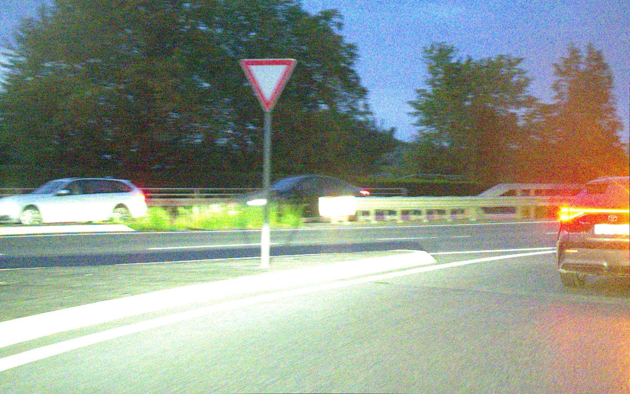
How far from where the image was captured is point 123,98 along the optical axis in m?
49.1

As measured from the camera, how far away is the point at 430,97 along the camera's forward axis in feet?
255

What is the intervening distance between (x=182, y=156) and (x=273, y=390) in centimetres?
4658

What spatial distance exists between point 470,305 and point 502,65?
6417cm

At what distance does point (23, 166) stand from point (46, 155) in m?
1.19

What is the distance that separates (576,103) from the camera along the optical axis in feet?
245

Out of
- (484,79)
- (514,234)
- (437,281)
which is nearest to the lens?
(437,281)

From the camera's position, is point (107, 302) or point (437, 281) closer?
point (107, 302)

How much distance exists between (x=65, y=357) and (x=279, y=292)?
5387 mm

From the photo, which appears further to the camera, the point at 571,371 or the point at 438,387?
the point at 571,371

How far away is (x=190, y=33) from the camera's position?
56473 mm

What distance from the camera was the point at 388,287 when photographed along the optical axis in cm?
1563

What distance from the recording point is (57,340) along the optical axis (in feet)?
33.3

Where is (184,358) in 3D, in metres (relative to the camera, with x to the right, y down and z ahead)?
(-1.08, 1.38, 9.49)

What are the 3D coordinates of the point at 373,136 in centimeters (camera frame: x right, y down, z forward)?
(351, -324, 6479)

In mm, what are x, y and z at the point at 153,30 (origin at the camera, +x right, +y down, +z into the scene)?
(-7277, -7345, 51281)

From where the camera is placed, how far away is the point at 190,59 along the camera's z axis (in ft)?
165

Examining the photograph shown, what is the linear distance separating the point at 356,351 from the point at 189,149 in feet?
145

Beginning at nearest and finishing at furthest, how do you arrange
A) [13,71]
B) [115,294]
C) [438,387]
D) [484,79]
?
[438,387], [115,294], [13,71], [484,79]

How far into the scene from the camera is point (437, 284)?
1617cm

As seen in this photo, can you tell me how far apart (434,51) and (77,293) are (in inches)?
2708

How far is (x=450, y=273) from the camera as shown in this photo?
17887mm

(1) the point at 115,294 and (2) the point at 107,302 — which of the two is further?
(1) the point at 115,294
